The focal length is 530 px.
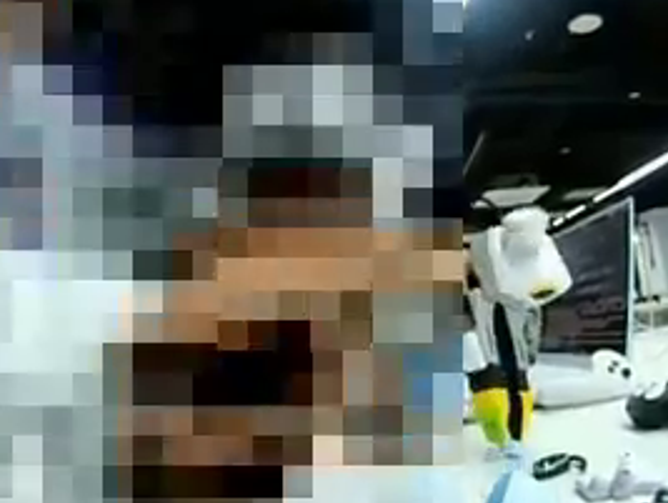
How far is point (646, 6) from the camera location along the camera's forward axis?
8.195ft

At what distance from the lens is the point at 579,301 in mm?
798

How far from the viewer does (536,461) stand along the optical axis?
0.37 meters

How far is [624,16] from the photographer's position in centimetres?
261.5

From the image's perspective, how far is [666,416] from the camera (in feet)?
1.25

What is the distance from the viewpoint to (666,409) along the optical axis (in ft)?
1.25

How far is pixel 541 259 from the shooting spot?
43.0cm

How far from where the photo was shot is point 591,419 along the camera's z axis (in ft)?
1.60
